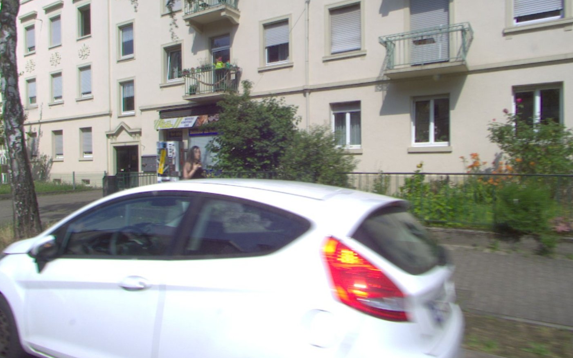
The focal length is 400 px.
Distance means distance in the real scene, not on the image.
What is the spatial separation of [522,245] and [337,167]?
3.66 m

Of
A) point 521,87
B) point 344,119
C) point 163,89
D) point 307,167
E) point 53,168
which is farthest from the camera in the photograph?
point 53,168

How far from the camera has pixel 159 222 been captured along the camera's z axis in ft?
12.6

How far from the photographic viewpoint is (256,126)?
32.2ft

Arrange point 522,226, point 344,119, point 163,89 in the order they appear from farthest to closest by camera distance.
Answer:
point 163,89 > point 344,119 > point 522,226

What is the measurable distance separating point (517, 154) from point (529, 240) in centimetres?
464

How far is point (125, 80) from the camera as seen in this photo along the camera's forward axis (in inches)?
795

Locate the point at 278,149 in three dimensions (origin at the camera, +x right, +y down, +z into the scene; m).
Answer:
(-0.20, -0.69, 9.78)

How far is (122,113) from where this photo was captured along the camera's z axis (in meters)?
20.6

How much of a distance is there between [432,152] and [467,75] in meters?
2.41

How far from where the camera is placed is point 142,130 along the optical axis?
64.2ft

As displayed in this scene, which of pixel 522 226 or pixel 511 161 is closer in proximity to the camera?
pixel 522 226

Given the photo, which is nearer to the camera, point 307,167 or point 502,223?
point 502,223

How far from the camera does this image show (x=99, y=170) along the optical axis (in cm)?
2137

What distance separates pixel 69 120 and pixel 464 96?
20.8 m

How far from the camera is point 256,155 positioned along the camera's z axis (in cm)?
1000

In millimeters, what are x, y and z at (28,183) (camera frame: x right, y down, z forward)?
(-5011, 73, 7692)

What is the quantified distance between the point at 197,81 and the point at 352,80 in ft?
23.8

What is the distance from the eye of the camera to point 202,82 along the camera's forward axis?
16626 mm

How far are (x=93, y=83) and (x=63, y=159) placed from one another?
4.91 meters

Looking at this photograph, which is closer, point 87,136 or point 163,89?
point 163,89

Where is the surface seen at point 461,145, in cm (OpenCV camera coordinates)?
(522, -98, 1213)

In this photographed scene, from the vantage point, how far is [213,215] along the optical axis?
2371 mm
